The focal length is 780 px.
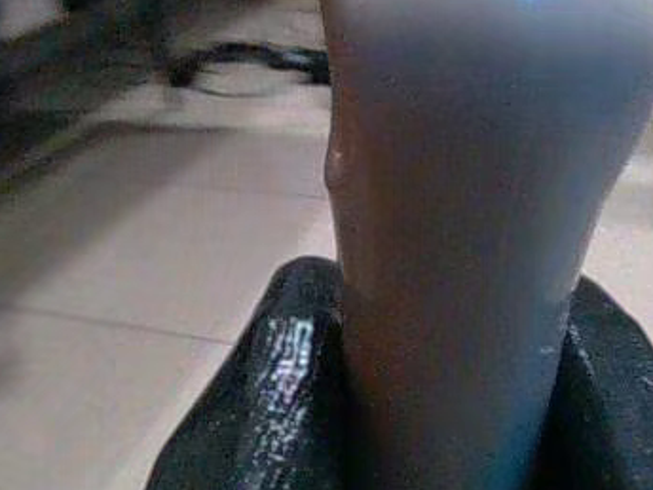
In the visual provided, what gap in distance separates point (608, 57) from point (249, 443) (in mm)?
40

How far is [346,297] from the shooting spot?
65 mm

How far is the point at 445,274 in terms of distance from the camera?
0.187 ft

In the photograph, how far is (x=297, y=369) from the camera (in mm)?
64

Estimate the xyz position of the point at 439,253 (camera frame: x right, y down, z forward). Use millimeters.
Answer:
(8, 1, 56)

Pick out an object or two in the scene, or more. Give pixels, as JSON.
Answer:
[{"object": "broom handle", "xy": [492, 149]}]

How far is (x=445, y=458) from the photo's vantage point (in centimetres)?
6.5

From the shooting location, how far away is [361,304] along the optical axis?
63mm

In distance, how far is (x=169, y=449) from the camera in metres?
0.065

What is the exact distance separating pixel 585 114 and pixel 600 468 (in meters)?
0.028

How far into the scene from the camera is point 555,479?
0.068 metres

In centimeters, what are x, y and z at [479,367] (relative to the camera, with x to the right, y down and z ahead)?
(1.2, 1.0, 6.0)

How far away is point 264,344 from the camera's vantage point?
0.067 meters
